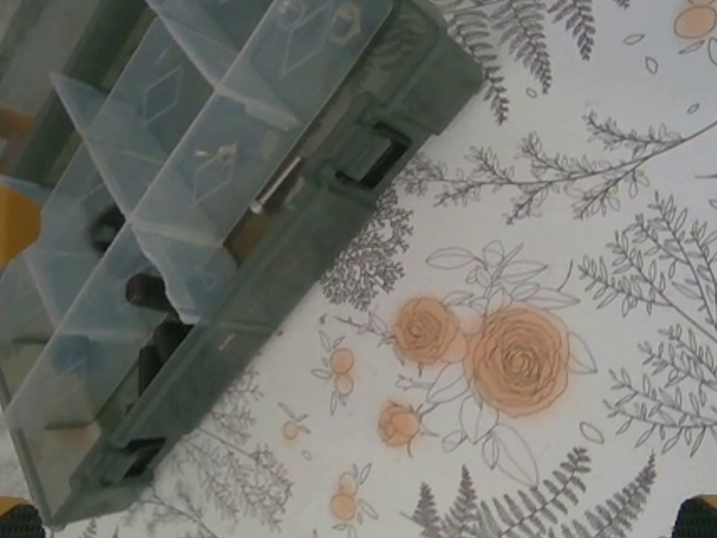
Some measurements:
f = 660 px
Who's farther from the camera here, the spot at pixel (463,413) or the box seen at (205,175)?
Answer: the box seen at (205,175)
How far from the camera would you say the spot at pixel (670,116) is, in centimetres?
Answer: 22.1 cm
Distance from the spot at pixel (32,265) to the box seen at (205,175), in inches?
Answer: 4.6 in
